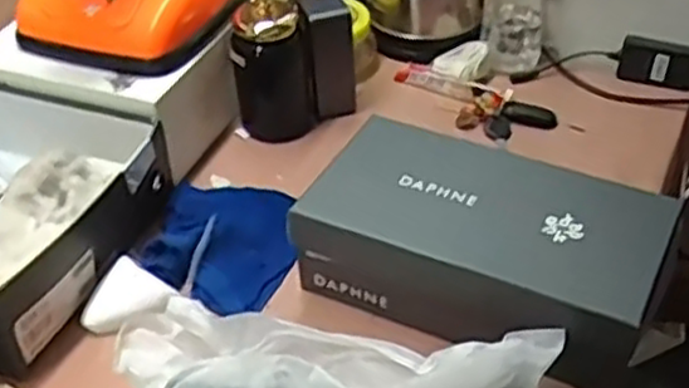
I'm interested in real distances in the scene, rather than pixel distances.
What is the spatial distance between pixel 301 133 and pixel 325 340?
0.358 meters

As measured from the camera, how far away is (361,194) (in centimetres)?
73.5

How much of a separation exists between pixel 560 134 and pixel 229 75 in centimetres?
37.2

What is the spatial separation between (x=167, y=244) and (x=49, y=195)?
0.438ft

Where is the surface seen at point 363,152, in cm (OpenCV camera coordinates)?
(1.8, -3.6, 77.0)

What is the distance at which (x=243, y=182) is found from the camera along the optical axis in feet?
3.010

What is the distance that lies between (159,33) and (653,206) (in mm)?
488

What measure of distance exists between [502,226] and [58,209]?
0.420m

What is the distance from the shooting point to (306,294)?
30.91 inches

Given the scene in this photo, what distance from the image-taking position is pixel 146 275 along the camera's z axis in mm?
770

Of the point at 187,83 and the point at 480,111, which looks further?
the point at 480,111

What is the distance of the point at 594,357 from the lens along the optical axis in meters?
1.066

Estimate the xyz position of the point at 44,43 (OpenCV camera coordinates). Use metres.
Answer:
(-0.293, -0.147, 0.873)

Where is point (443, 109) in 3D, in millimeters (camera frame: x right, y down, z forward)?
(115, -97, 1003)

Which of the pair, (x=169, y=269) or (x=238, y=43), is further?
(x=238, y=43)

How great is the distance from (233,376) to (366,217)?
0.174 m

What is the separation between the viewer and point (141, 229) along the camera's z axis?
85.9 centimetres

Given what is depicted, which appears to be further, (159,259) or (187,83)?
(187,83)

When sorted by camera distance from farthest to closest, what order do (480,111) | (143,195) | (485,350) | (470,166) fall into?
1. (480,111)
2. (143,195)
3. (470,166)
4. (485,350)

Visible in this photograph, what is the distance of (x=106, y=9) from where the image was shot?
2.807 feet

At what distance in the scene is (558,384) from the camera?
0.687 meters

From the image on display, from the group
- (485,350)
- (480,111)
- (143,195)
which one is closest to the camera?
(485,350)

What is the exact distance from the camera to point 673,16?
984 mm
